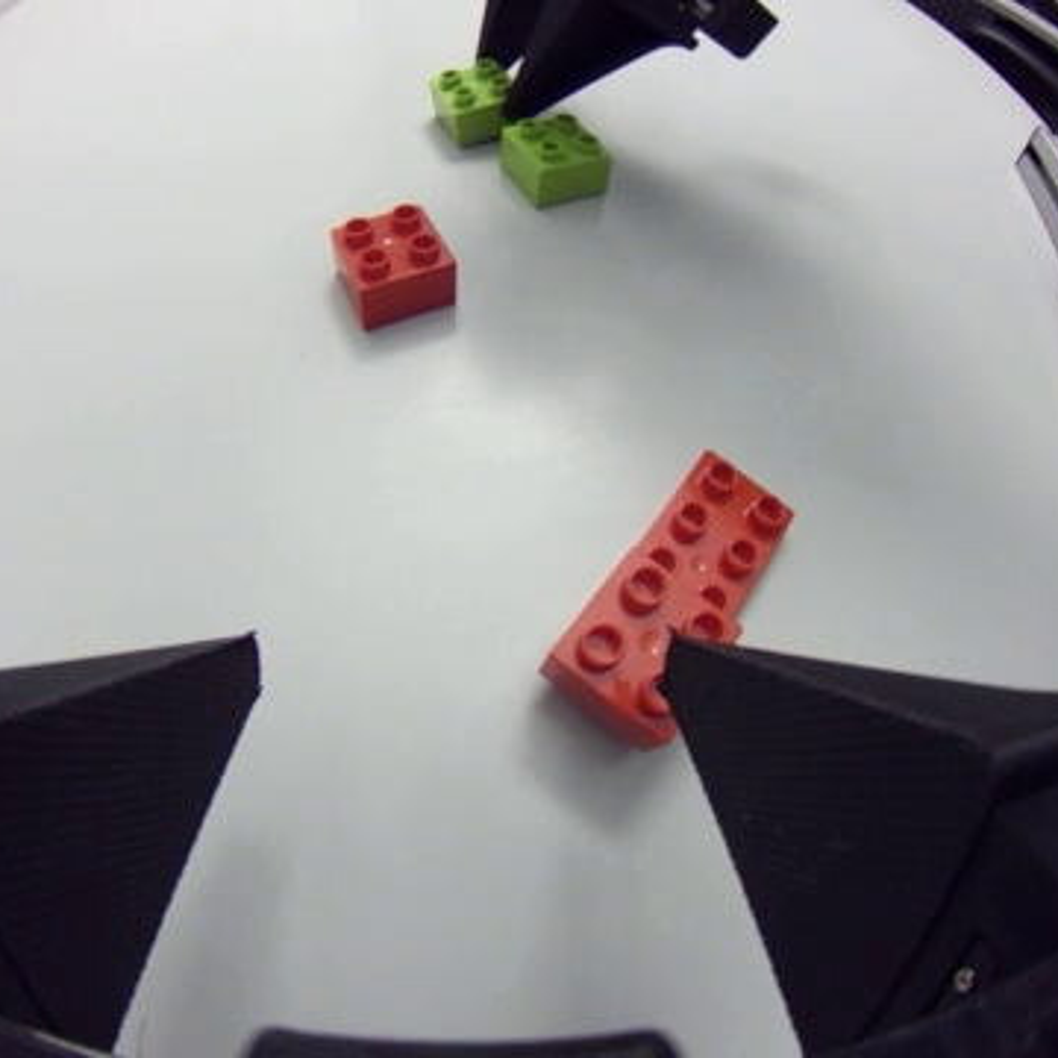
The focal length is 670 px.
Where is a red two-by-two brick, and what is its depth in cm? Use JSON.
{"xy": [392, 254], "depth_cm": 19.4}
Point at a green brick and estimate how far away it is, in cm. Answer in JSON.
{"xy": [556, 163], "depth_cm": 21.8}
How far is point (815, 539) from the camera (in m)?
0.171
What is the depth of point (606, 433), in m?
0.187
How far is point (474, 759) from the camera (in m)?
0.145
